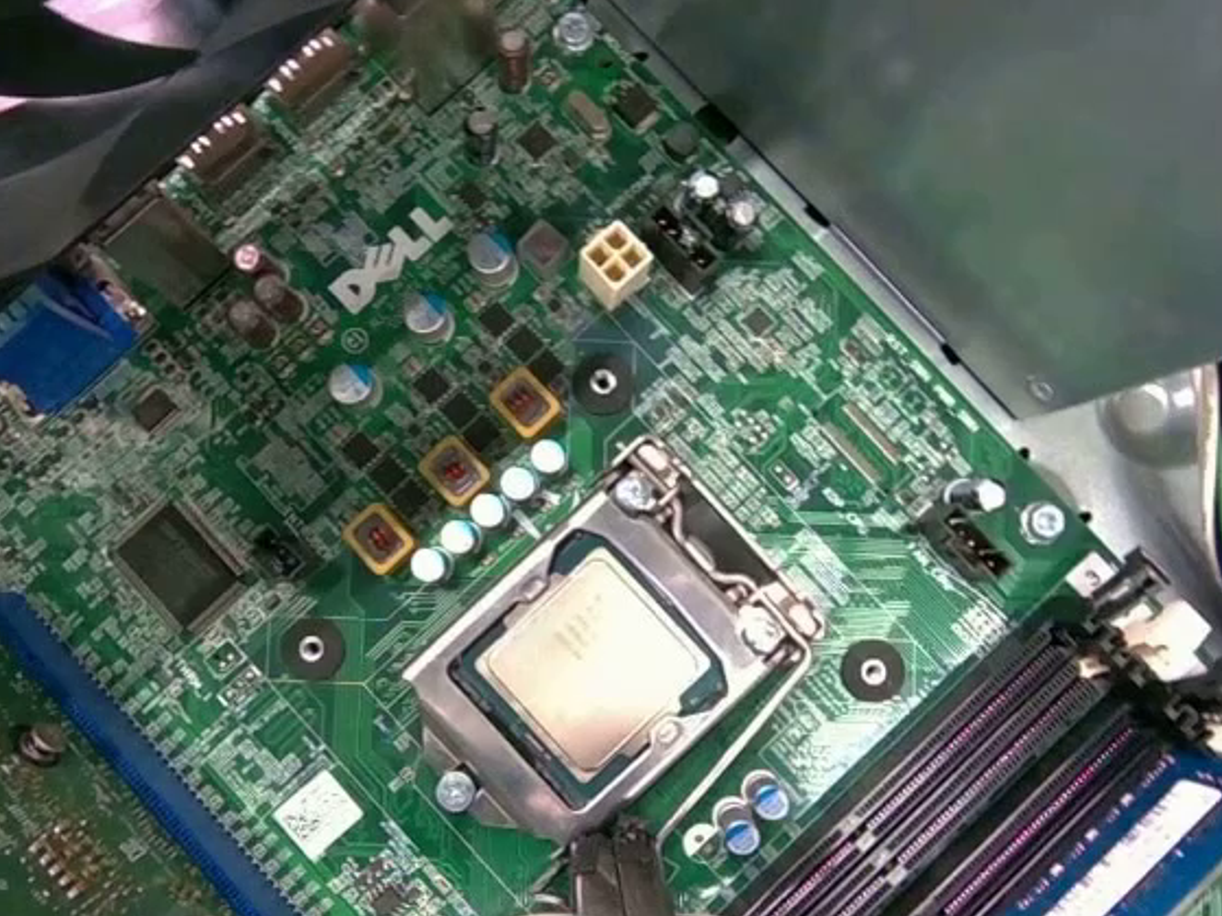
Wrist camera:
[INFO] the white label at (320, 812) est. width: 0.5 inches
